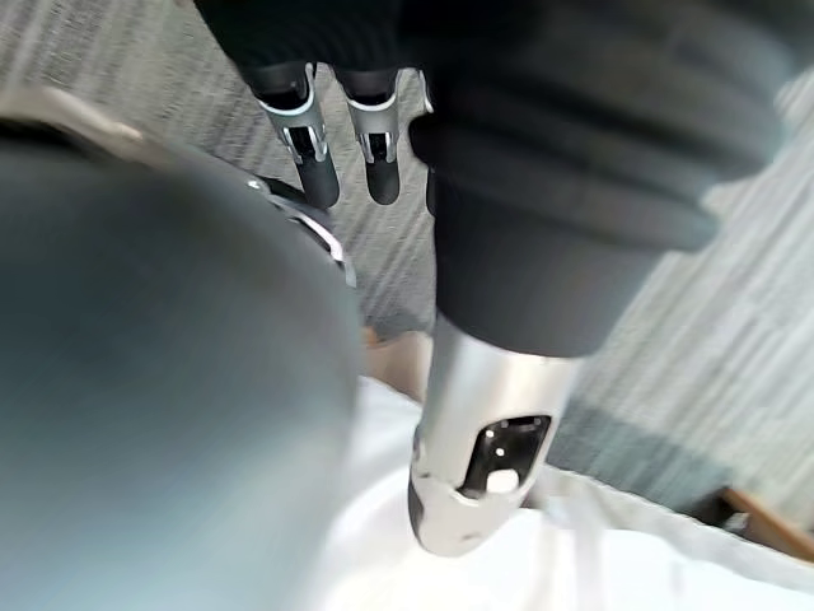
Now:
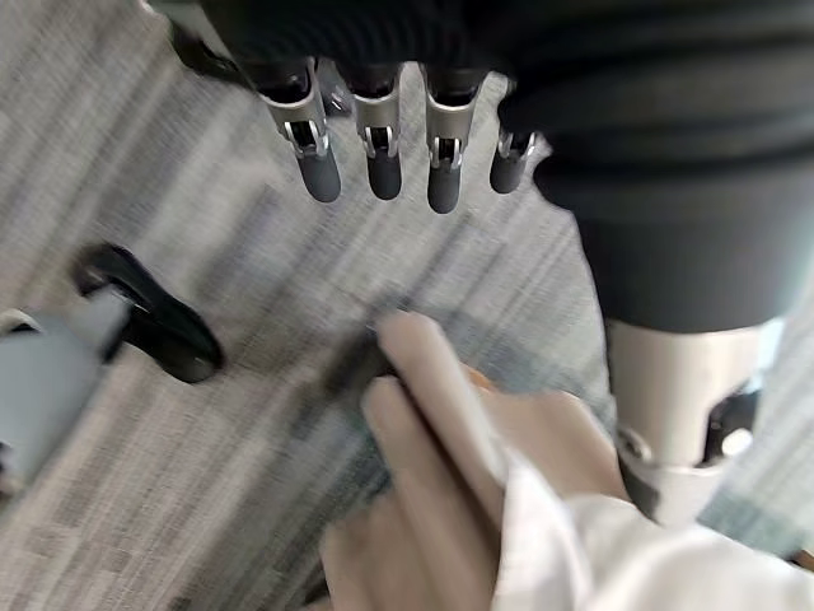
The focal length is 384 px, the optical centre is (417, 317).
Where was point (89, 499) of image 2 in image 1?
hidden
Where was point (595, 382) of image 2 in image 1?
hidden
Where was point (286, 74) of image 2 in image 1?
on the gripper
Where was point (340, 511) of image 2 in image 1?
hidden
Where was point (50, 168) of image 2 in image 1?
out of view
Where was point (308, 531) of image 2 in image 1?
hidden
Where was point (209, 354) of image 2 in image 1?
hidden
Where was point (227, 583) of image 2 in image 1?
hidden
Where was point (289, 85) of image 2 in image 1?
on the gripper
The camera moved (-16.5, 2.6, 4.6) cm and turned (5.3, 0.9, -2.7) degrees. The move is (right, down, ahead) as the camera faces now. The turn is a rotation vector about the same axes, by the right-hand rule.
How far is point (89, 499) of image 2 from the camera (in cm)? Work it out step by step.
Match in image 1: hidden, so can't triangulate
Estimated depth ≈ 58.0 cm
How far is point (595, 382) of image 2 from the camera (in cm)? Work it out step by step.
Match in image 1: hidden, so can't triangulate
Estimated depth ≈ 74.2 cm
